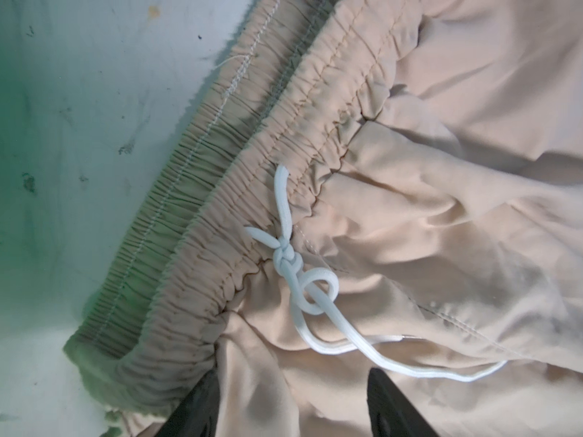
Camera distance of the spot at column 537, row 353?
5.5 inches
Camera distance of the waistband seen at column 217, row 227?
4.4 inches
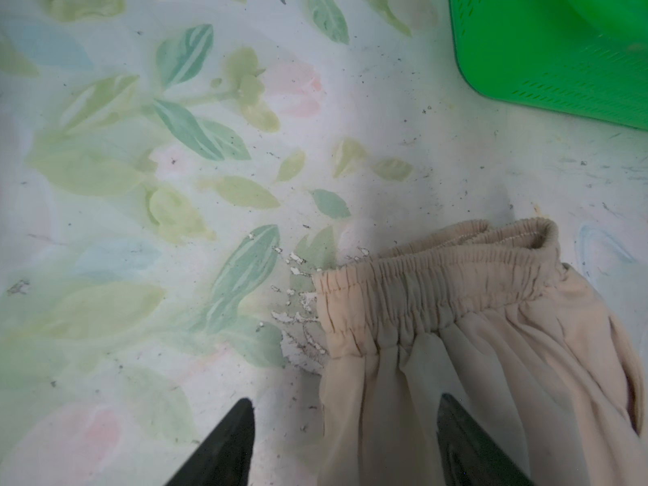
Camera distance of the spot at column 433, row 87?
8.4 inches
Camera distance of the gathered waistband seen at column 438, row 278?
6.1 inches
